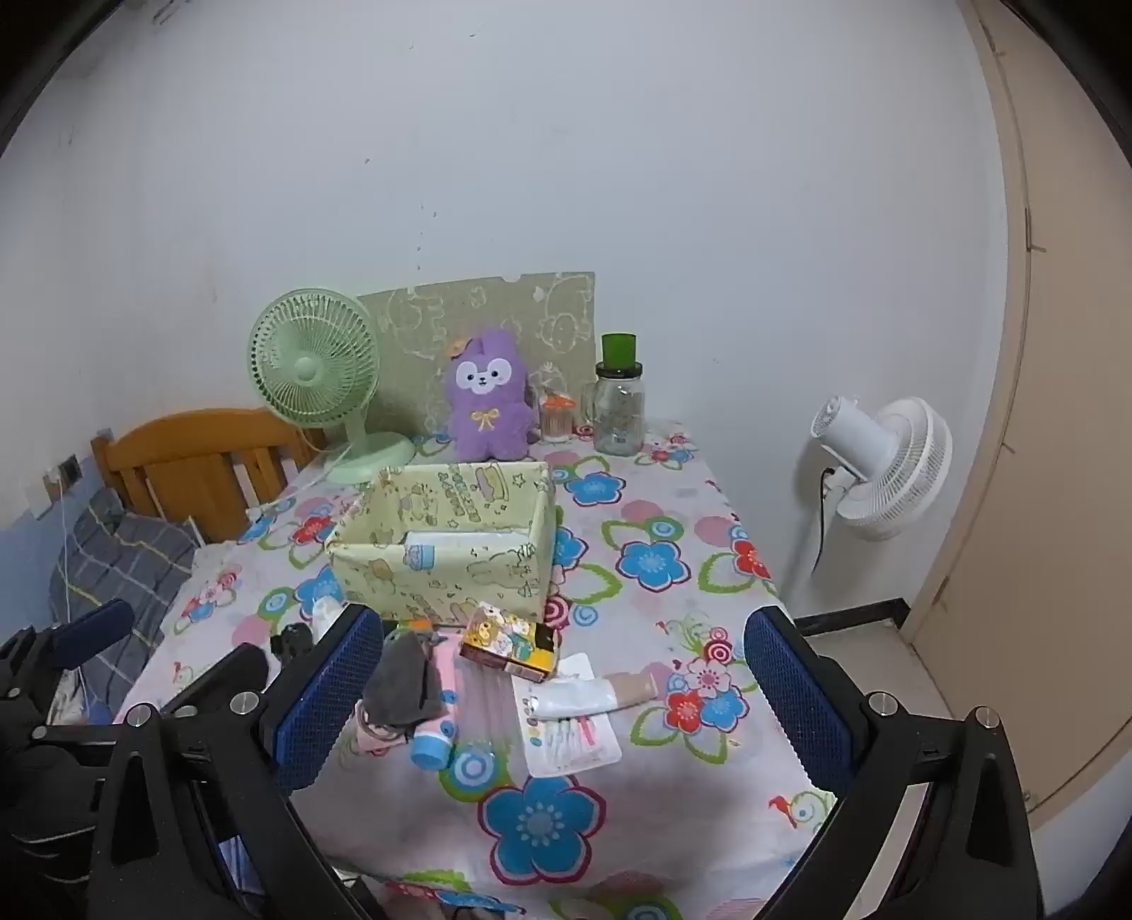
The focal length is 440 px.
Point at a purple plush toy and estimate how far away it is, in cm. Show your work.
Pixel: (489, 423)
Edge pixels: (447, 396), (524, 392)
Size in the image = √((524 − 447)² + (396 − 392)²) = 77 px
Real size ≈ 12.7 cm
Distance = focal length × real size ÷ size in the image = 440 × 12.7 ÷ 77 = 72.6 cm
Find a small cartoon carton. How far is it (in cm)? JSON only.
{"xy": [501, 640], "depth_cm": 33.1}
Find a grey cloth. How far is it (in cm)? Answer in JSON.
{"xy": [402, 688], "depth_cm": 27.3}
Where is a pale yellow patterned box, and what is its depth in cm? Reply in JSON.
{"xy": [473, 557], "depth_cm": 34.3}
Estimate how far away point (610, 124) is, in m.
0.537
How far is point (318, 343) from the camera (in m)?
0.508
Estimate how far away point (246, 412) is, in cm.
74.4
